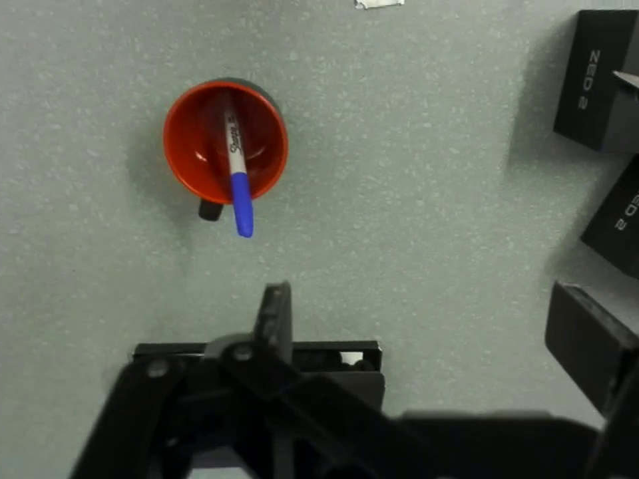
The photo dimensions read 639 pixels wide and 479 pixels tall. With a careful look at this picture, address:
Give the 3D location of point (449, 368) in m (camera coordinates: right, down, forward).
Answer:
(0.146, 0.145, 0.547)

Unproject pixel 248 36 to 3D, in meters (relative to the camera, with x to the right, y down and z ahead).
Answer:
(-0.058, -0.167, 0.403)

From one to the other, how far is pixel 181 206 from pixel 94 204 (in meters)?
0.08

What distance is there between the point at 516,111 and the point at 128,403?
0.42 metres

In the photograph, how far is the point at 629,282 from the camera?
1.671 ft

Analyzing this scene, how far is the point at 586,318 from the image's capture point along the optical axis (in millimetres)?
137

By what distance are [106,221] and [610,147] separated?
43.6cm

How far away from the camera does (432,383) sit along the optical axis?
0.56m

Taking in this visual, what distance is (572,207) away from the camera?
18.63 inches

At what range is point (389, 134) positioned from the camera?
17.27 inches

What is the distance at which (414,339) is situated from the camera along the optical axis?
529 mm

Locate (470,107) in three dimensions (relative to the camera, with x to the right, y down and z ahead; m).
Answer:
(0.134, -0.117, 0.431)

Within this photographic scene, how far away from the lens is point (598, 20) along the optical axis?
37.6cm

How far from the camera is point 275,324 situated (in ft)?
0.43

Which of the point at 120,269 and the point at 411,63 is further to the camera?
the point at 120,269

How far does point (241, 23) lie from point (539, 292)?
15.37 inches

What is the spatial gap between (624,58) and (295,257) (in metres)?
0.31

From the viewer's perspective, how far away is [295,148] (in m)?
0.44

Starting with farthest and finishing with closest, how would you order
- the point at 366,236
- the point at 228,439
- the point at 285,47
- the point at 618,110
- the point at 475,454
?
the point at 366,236
the point at 285,47
the point at 618,110
the point at 228,439
the point at 475,454

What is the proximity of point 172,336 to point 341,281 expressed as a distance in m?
0.19

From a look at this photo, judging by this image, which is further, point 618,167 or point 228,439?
point 618,167

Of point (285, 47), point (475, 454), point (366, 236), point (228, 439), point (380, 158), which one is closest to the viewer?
point (475, 454)

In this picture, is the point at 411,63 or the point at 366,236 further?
the point at 366,236
